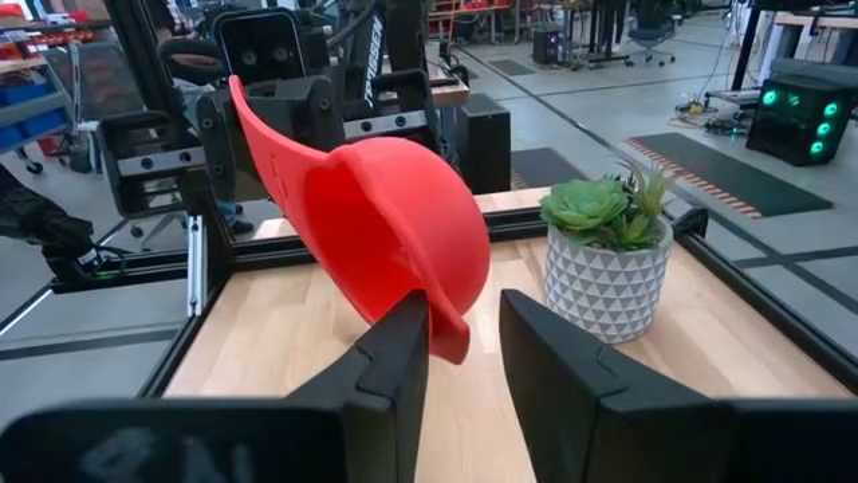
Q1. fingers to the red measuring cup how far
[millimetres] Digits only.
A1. 52

